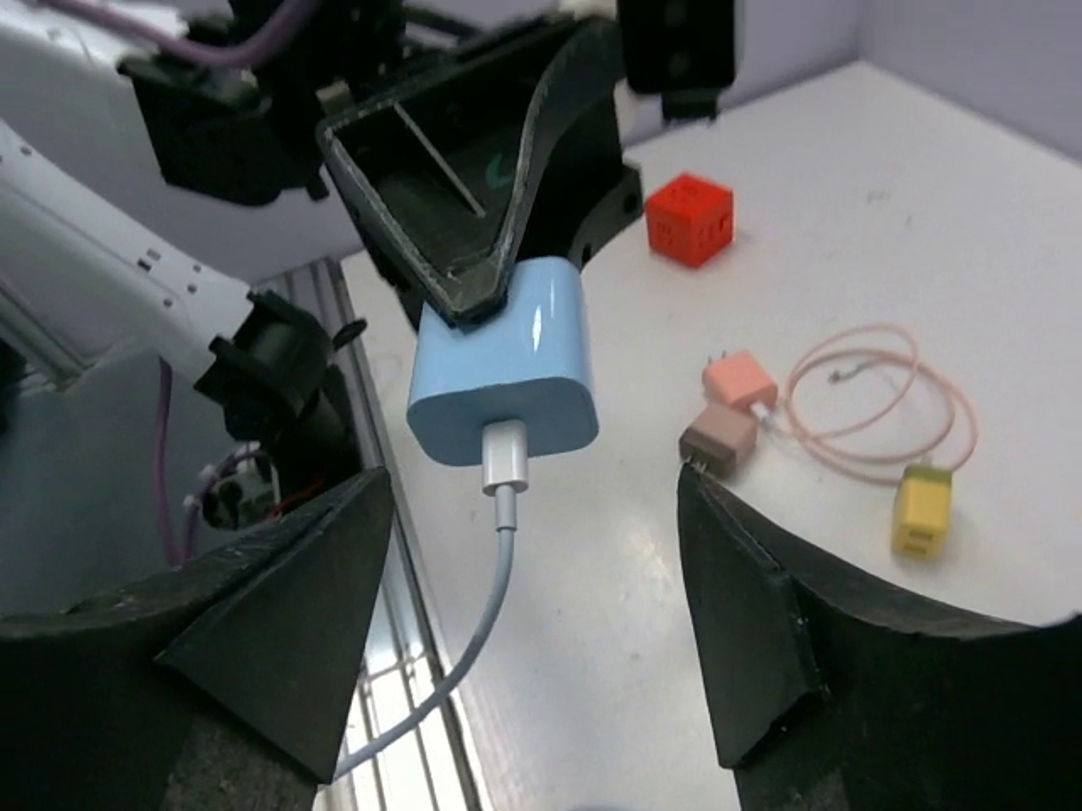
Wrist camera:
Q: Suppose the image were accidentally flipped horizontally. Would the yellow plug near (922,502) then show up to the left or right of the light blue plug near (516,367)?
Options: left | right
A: left
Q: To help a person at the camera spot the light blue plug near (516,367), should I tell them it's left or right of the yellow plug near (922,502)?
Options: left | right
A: left
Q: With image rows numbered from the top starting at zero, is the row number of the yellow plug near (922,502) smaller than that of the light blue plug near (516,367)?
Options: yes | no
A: no
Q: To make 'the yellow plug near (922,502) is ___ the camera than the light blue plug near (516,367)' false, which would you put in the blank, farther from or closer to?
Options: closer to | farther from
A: closer to
